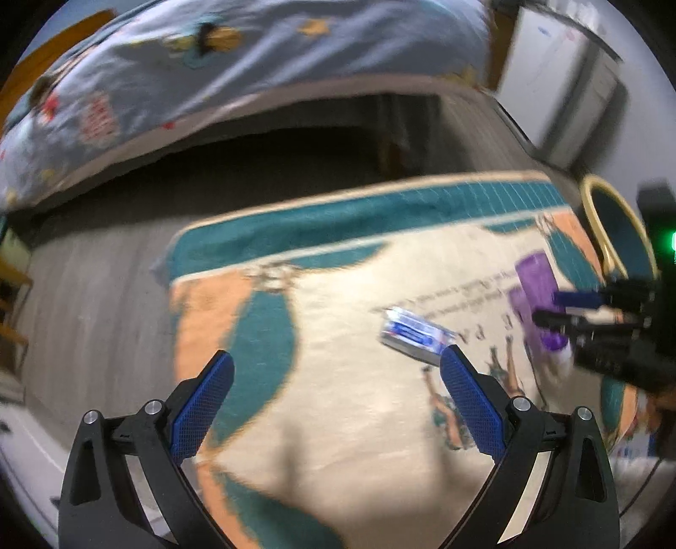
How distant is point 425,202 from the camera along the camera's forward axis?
0.245 m

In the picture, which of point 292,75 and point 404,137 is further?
point 404,137

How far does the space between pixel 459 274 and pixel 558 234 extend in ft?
0.581

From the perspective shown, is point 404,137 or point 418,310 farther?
point 404,137

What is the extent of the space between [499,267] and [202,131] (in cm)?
55.8

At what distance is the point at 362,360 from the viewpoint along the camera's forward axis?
0.622 ft

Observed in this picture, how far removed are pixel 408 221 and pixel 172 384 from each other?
47.5 cm

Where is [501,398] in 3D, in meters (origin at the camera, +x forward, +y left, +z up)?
(0.069, -0.056, -0.041)

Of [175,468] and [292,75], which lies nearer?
[175,468]

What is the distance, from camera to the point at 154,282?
47.1 centimetres

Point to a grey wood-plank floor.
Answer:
[97,295]

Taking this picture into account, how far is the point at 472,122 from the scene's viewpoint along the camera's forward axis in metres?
0.739

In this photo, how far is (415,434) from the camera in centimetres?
16.3

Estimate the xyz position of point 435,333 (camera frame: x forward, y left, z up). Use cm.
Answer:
(18.8, -7.5, -4.2)

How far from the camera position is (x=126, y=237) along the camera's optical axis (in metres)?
0.528

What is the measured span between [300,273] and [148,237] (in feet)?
1.795

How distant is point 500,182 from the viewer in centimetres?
26.9

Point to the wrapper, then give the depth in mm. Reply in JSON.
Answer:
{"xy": [416, 335], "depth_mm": 188}

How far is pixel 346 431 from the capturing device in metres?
0.165
